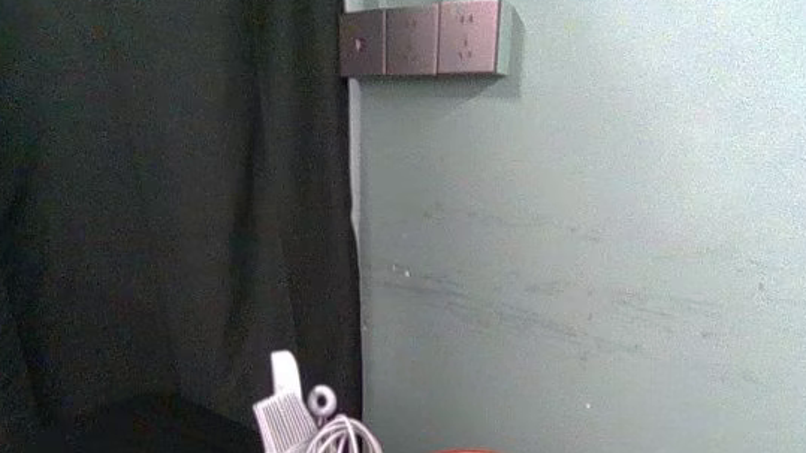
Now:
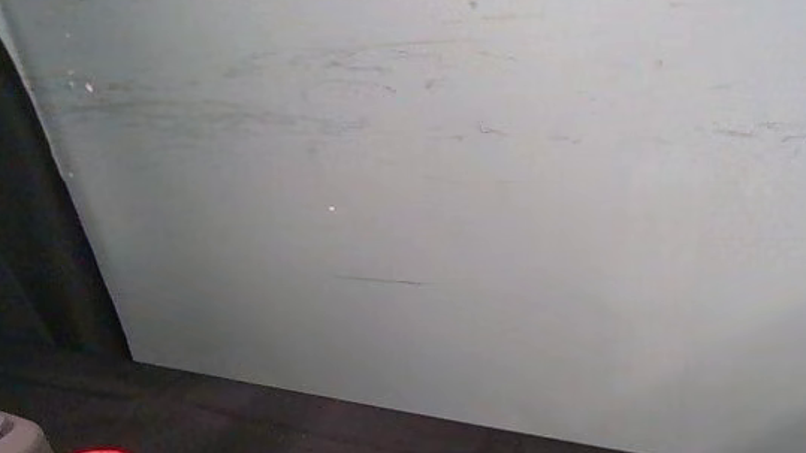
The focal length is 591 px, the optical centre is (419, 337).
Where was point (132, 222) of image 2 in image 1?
[403, 373]
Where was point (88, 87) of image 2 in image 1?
[407, 273]
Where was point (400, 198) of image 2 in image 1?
[653, 412]
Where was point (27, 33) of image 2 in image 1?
[373, 228]
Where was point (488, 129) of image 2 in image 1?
[751, 379]
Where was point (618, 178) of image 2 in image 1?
out of view
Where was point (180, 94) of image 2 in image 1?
[482, 294]
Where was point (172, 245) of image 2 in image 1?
[432, 399]
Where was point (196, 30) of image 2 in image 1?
[512, 254]
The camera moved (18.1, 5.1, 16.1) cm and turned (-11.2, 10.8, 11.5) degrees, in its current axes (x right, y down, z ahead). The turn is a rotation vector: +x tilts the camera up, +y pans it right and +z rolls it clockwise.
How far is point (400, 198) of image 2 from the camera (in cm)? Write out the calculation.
Same point in image 1: (653, 412)
Lens distortion: small
With the camera's turn undone = (653, 412) rotated by (11.2, -10.8, -11.5) degrees = (531, 261)
Parallax in x = 531 - 400 = 131 px
Pixels from centre = 531 - 419 = 112 px
Depth = (focal length × move right - pixels from centre × move ahead) / parallax = (591 × 18.1 - 112 × 16.1) / 131 = (10697.1 - 1803.2) / 131 = 8893.9 / 131 = 67.9 cm
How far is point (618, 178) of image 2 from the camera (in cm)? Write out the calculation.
Same point in image 1: out of view, so can't triangulate
Depth by eye ≈ 57.7 cm
